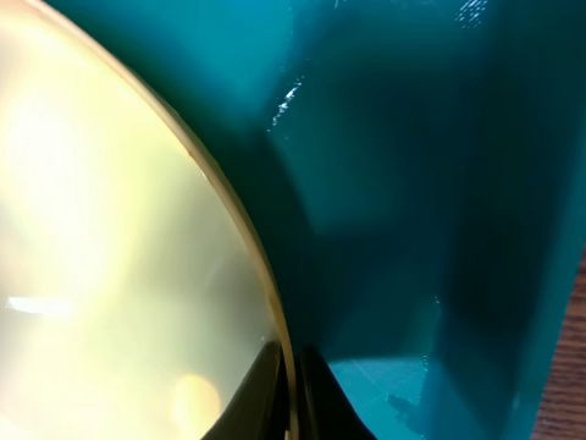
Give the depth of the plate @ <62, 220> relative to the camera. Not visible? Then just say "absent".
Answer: 10.3 cm.
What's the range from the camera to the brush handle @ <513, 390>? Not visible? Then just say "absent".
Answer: absent
